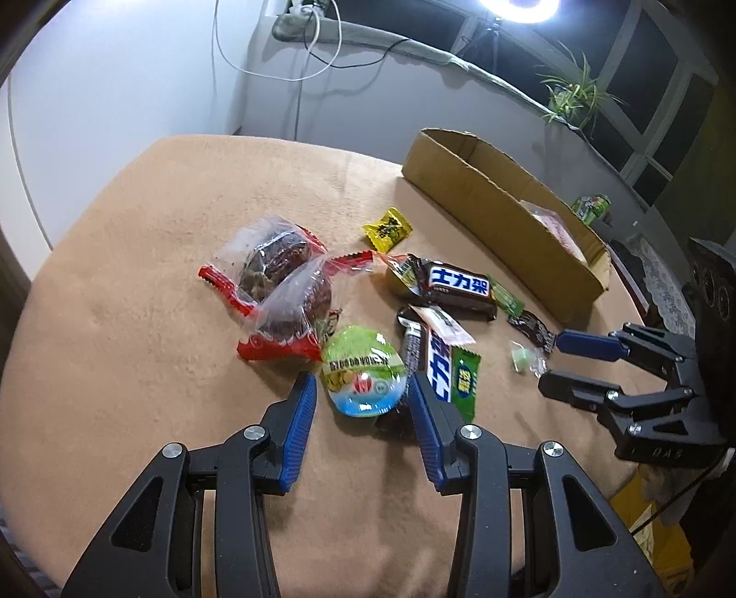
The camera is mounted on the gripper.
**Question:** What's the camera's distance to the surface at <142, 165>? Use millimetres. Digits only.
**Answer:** 207

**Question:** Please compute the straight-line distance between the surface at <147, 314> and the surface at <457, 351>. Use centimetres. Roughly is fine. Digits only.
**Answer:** 19

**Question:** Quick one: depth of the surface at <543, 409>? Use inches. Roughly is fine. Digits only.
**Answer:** 7

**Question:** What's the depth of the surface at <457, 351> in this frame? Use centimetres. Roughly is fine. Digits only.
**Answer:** 17

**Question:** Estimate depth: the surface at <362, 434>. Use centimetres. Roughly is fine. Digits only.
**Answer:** 13

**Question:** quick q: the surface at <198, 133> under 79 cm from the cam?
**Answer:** Yes

